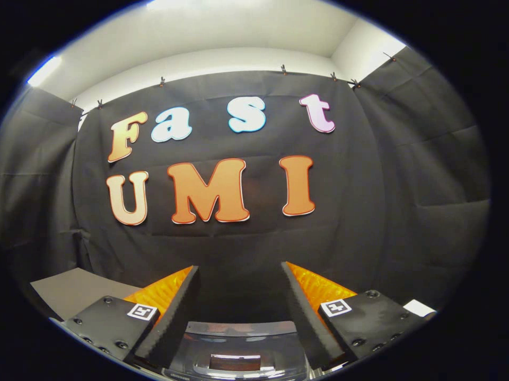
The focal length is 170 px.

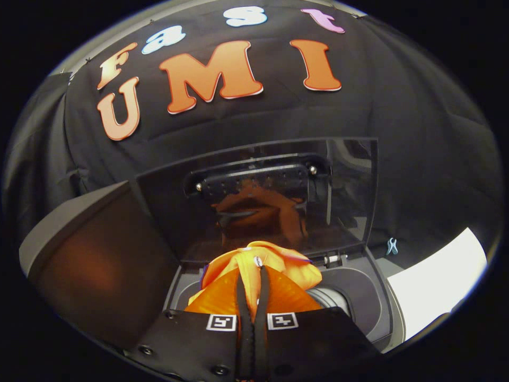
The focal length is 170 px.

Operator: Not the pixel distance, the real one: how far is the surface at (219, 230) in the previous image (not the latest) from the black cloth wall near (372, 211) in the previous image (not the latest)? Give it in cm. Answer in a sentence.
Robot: The distance from the surface at (219, 230) in the previous image (not the latest) to the black cloth wall near (372, 211) in the previous image (not the latest) is 84 centimetres.
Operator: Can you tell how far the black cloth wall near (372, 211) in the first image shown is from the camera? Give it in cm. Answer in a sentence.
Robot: Looking through the camera, the black cloth wall near (372, 211) in the first image shown is about 81 centimetres away.
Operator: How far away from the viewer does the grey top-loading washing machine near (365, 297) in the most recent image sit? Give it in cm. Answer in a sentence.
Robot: The scene depth at the grey top-loading washing machine near (365, 297) in the most recent image is 19 centimetres.
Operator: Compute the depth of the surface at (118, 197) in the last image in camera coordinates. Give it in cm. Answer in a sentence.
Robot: Along the camera's viewing axis, the surface at (118, 197) in the last image is 23 centimetres out.
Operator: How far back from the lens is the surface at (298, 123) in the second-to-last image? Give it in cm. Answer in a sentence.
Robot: Along the camera's viewing axis, the surface at (298, 123) in the second-to-last image is 84 centimetres out.
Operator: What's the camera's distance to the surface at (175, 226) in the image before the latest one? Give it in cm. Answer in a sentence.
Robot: The surface at (175, 226) in the image before the latest one lies at roughly 75 centimetres from the camera.
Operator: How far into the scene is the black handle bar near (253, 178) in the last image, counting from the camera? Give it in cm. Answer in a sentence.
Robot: The photo places the black handle bar near (253, 178) in the last image at a depth of 23 centimetres.
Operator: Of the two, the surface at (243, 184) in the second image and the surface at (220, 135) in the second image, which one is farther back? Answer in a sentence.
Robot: Of the surface at (243, 184) in the second image and the surface at (220, 135) in the second image, the one with the larger depth is the surface at (220, 135) in the second image.
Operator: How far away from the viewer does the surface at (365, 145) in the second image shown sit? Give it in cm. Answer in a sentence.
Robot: The distance between the lens and the surface at (365, 145) in the second image shown is 21 centimetres.
